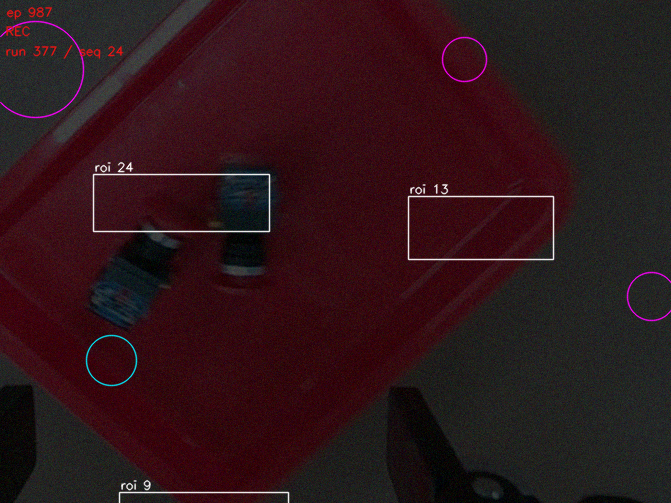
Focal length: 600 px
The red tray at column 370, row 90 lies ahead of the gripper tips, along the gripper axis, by 22 centimetres.
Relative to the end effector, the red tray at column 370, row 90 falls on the right.
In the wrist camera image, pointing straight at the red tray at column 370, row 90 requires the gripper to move up.
